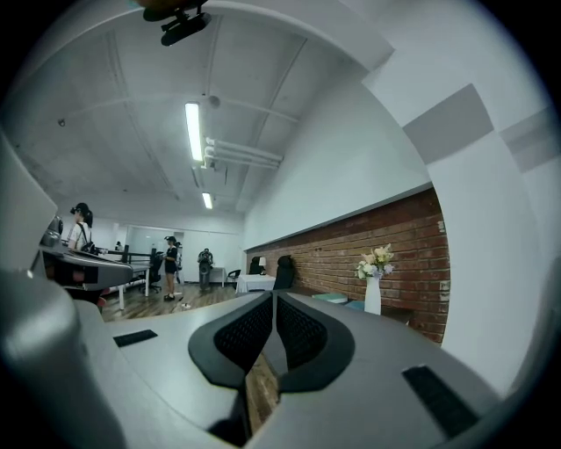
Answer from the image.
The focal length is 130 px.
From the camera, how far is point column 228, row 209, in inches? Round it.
Approx. 209 in.

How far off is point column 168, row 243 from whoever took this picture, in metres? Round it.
Approx. 2.56 m.

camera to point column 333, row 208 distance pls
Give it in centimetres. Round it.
Approx. 105 cm.

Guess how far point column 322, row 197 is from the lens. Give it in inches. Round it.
Approx. 47 in.

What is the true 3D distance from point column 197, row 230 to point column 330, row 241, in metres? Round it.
Approx. 5.05 m.

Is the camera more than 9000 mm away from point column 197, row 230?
No.

